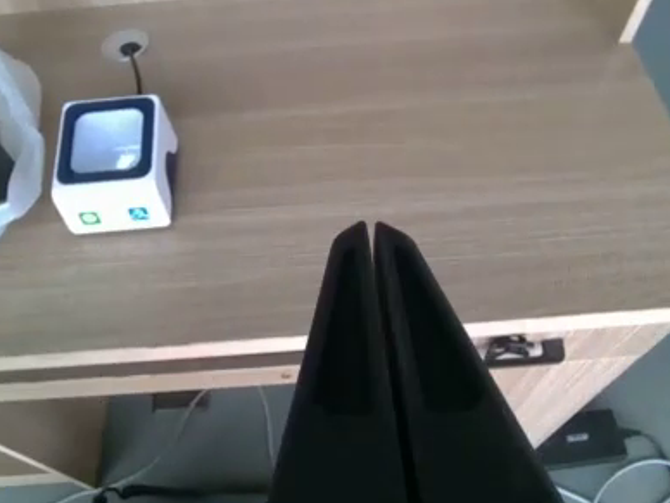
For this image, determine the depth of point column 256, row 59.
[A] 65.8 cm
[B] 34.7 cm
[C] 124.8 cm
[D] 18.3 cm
A
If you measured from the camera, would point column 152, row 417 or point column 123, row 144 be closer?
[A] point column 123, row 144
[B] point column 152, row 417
A
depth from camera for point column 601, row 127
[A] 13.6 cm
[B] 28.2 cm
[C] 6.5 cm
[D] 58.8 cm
D
